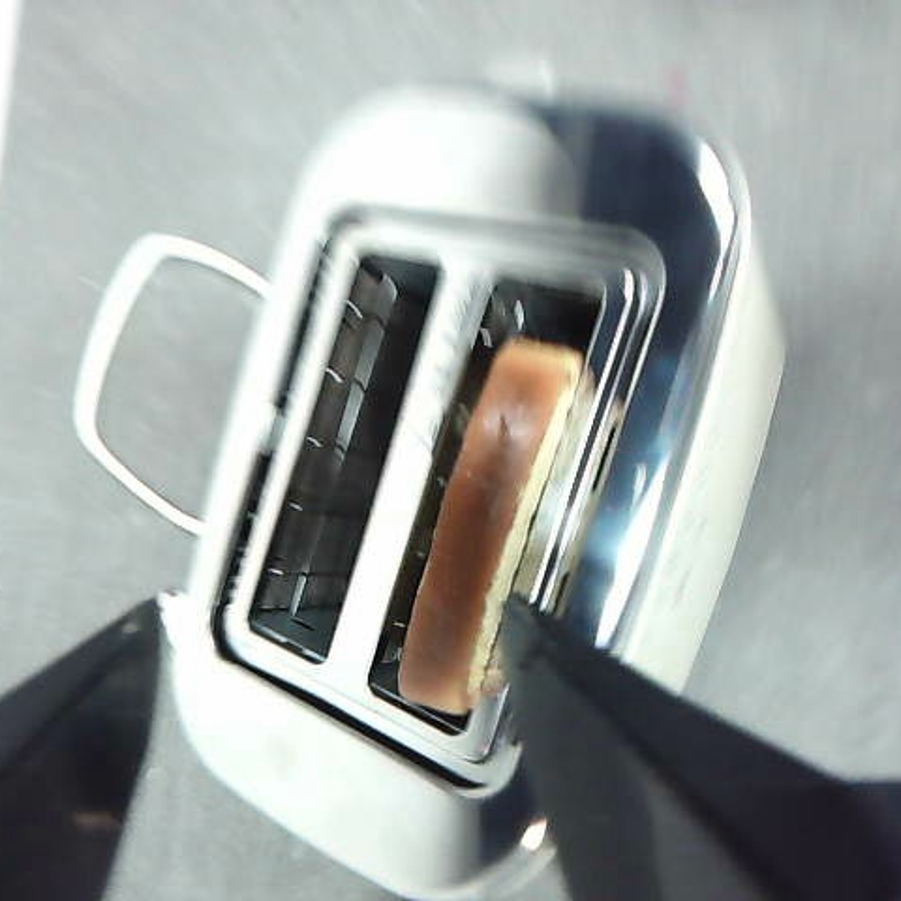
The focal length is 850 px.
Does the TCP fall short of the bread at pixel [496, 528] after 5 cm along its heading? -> Yep.
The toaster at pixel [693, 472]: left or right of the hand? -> Right.
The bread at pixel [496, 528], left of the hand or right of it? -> Right.
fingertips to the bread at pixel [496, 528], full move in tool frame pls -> Right by 45 mm, down by 29 mm, forward by 96 mm.
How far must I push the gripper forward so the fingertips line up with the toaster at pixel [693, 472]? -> ~125 mm.
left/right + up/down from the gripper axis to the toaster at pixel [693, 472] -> Right by 109 mm, down by 24 mm.
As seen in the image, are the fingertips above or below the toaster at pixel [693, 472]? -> Below.
